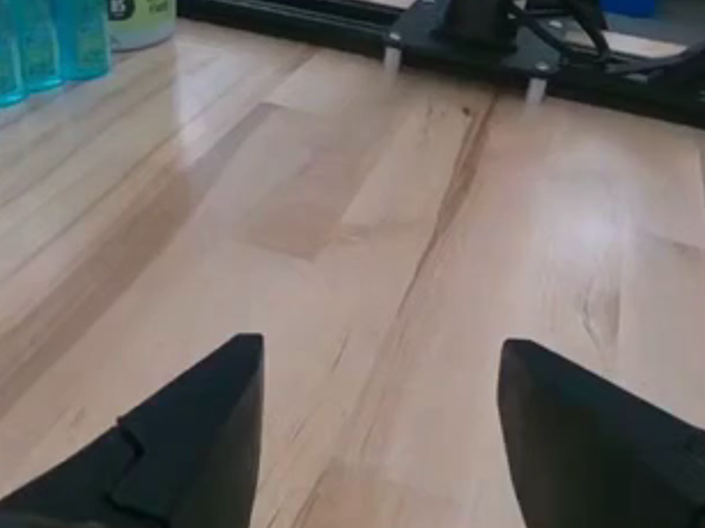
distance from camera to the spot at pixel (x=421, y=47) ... 53.3 cm.
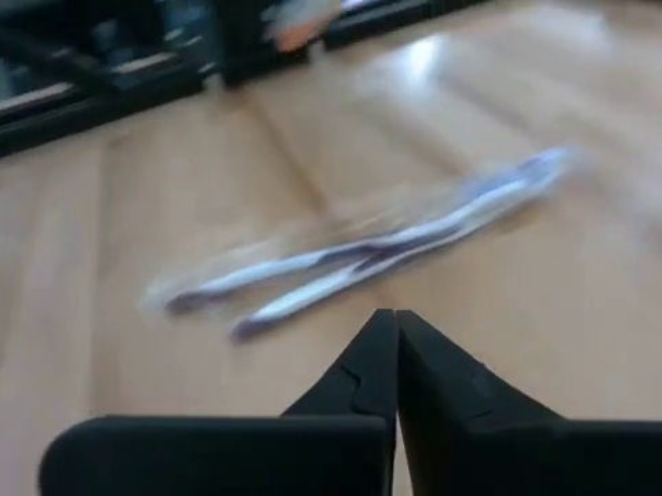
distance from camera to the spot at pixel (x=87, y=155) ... 39.4 cm.
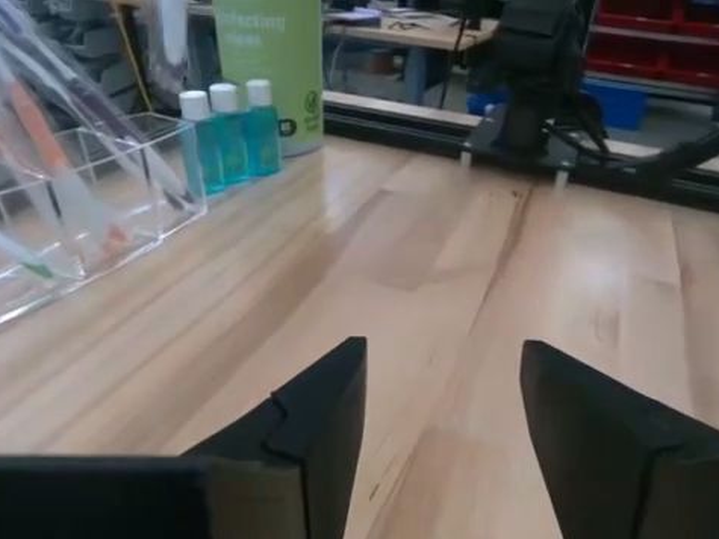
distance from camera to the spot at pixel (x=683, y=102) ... 331.5 cm.
